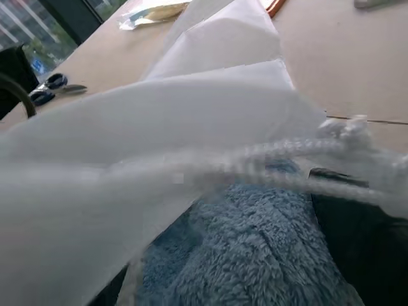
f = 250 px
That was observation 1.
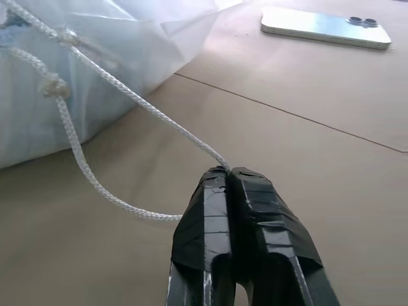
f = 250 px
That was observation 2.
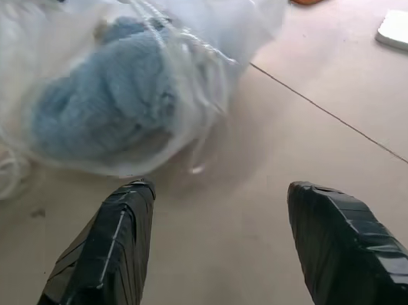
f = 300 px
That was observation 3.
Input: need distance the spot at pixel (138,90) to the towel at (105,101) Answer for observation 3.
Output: 0.018 metres
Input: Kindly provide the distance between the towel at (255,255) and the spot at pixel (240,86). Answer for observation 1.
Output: 0.069 metres
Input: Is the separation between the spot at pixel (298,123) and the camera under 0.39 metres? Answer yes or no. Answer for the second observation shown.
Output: yes
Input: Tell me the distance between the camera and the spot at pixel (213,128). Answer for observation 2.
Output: 0.195 metres
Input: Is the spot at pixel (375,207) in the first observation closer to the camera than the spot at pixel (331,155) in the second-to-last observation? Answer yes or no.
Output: yes
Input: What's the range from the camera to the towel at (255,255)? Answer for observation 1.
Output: 0.071 metres
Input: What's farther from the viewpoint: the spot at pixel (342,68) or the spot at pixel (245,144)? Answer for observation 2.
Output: the spot at pixel (342,68)
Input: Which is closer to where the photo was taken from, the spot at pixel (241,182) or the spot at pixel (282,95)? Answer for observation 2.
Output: the spot at pixel (241,182)
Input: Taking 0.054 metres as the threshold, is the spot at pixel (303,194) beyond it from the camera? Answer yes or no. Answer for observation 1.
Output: yes
